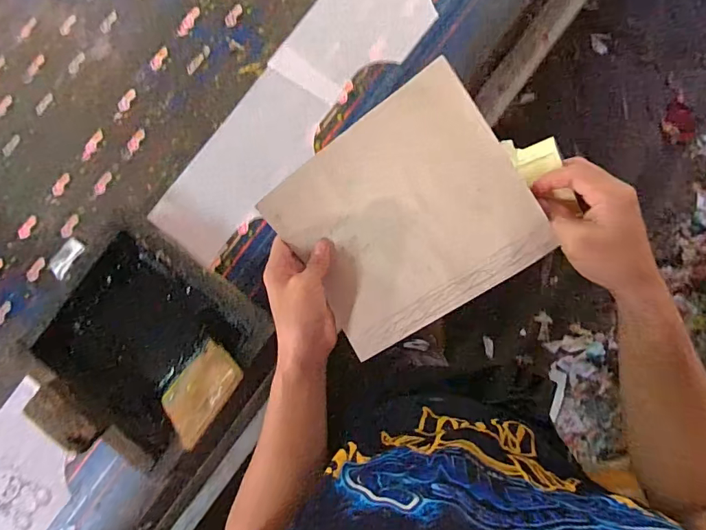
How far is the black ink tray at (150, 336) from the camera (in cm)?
58.3
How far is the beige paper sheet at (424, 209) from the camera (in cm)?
43.3
